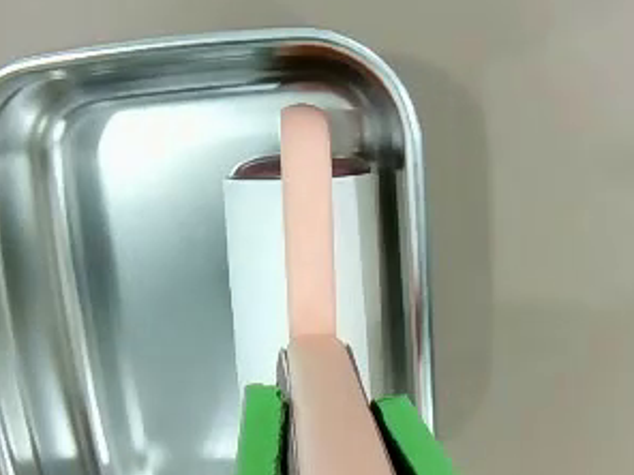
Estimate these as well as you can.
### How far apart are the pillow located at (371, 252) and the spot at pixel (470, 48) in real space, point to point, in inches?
Not visible.

